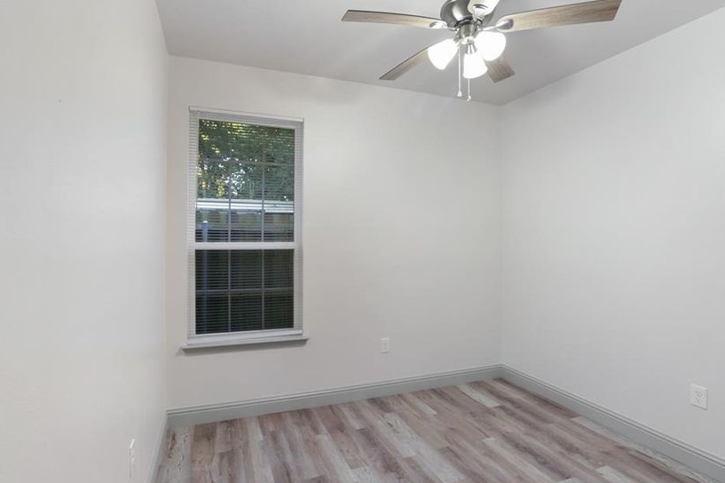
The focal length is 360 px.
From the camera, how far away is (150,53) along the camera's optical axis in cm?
182

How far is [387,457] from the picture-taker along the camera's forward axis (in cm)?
223

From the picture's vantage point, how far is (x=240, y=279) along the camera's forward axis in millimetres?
2789

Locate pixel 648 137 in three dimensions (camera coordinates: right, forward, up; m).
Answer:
(1.87, 2.47, 0.69)

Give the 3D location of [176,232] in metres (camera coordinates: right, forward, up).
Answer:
(-1.32, 2.52, 0.07)

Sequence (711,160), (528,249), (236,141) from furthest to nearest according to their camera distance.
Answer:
(528,249)
(236,141)
(711,160)

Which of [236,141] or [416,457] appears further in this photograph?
[236,141]

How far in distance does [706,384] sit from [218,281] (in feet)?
10.3

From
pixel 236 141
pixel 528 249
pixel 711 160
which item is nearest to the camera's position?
pixel 711 160

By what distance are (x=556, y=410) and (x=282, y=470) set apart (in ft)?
7.00

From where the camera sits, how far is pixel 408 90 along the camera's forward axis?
10.5 feet

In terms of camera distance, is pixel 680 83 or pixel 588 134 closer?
pixel 680 83

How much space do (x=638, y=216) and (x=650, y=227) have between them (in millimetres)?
105

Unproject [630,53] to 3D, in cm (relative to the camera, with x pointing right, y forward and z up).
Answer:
(181, 254, 127)

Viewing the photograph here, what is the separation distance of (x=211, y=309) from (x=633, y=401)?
9.88 feet

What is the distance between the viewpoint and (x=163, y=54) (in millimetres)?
2273

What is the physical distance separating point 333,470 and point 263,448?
50 cm

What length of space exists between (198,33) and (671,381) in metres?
3.64

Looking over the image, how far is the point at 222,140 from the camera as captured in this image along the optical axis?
2.70 meters

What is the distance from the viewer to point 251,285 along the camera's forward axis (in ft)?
9.27

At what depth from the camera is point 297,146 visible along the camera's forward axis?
9.46 feet

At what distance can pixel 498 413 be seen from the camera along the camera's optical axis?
2846mm

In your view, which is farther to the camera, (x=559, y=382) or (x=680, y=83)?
(x=559, y=382)
